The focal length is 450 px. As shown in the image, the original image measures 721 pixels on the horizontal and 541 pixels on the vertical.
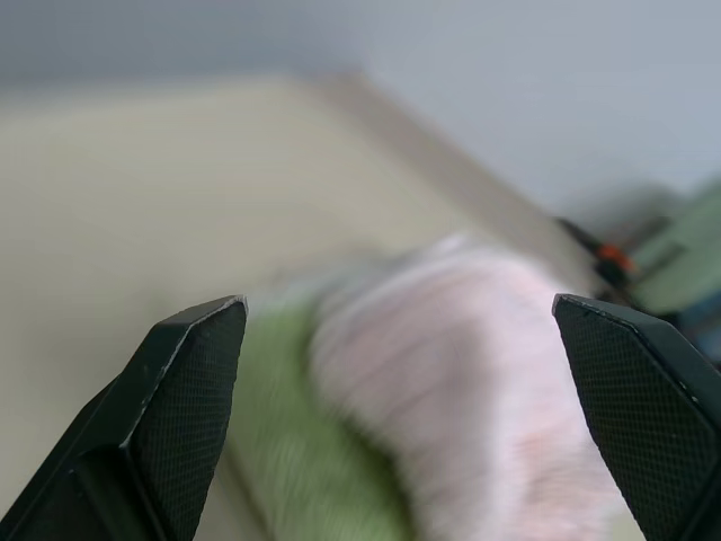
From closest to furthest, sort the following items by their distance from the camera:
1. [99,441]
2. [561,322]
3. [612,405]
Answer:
[99,441] → [612,405] → [561,322]

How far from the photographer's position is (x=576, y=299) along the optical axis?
0.097 meters

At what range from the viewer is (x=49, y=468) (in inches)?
2.15

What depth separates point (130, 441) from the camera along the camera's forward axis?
0.183ft

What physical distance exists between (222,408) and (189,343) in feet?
0.066

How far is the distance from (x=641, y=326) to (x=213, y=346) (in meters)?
0.076

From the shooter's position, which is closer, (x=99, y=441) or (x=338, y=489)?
(x=99, y=441)

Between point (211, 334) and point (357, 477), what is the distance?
0.264 ft

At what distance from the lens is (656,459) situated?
0.067m

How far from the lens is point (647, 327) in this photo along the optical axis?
7.5 centimetres

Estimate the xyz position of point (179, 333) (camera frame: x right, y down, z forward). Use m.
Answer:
(-0.029, 0.010, 0.072)

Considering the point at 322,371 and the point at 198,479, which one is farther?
the point at 322,371

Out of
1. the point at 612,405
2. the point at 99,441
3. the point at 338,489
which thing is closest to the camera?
the point at 99,441

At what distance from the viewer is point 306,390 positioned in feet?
0.491

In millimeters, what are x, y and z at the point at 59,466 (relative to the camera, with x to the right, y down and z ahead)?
(-37, 24, 54)

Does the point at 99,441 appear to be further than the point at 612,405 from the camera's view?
No

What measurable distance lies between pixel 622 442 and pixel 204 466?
2.83 inches

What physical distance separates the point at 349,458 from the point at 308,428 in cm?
1.6

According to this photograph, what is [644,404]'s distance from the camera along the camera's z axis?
2.73 inches

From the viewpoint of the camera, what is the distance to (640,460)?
7.1cm

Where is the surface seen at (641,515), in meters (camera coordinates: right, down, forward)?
(0.045, 0.039, 0.070)

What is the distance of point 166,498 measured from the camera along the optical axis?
0.063 m
